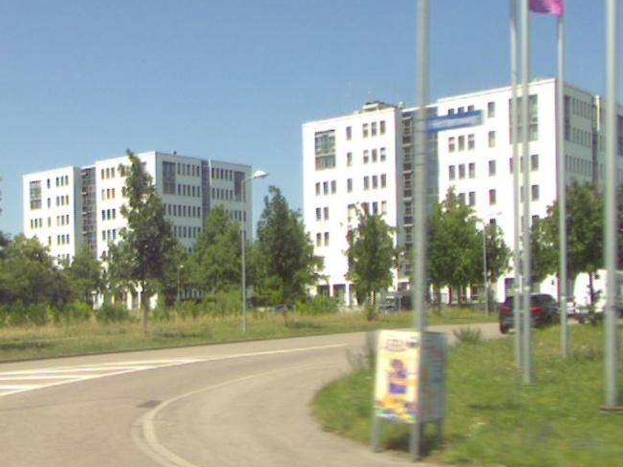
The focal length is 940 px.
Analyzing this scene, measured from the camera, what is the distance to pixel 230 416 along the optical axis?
504 inches

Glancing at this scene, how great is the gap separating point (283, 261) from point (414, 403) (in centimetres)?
3684

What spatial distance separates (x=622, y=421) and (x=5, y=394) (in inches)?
376

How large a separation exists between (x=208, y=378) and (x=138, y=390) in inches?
101

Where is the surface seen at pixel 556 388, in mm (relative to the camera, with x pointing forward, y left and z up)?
(16651, -3836, -2462)

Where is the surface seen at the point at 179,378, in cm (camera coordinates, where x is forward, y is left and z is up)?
(1957, 274, -292)

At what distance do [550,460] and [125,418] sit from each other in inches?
246

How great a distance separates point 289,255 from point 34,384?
28680 millimetres

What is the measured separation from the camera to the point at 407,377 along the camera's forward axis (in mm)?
9860

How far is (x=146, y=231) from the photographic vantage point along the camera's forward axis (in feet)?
119

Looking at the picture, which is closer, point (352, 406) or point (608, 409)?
point (352, 406)

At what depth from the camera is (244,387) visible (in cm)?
1705

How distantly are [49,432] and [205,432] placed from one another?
6.56 feet

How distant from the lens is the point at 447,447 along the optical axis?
10149mm

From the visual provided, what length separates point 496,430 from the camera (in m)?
11.6

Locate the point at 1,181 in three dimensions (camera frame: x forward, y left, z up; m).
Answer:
(28.84, 9.77, 1.67)

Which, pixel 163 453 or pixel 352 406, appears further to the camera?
pixel 352 406

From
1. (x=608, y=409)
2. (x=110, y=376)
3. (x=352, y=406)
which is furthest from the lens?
(x=110, y=376)

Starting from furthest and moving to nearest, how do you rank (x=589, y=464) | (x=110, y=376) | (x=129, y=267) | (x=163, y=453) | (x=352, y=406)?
(x=129, y=267)
(x=110, y=376)
(x=352, y=406)
(x=163, y=453)
(x=589, y=464)

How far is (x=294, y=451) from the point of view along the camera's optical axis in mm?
10358

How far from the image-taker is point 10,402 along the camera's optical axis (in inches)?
574

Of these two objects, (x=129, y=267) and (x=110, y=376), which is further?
(x=129, y=267)

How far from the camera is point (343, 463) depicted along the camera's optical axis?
9.61m
